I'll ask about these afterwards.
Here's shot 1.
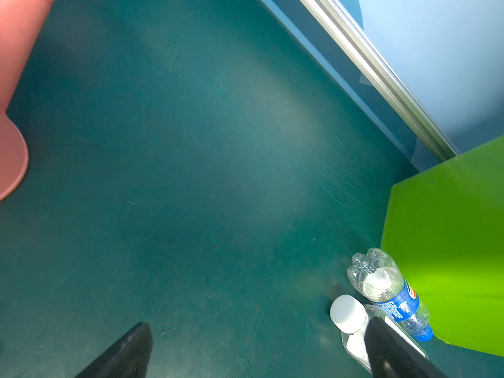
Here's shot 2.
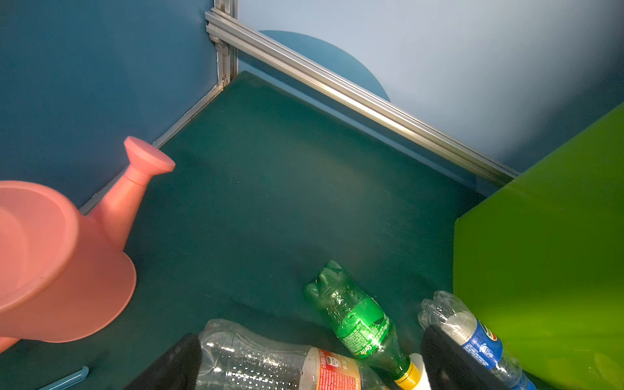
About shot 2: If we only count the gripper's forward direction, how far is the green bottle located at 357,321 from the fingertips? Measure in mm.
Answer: around 109 millimeters
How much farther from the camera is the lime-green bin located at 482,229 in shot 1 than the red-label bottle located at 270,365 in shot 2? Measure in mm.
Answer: 34 millimeters
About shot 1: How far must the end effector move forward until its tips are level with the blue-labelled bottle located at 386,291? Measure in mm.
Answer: around 132 millimeters
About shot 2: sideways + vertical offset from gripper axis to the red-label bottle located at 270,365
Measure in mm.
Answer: left by 37 millimeters, down by 143 millimeters
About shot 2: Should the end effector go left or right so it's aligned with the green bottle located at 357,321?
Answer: right
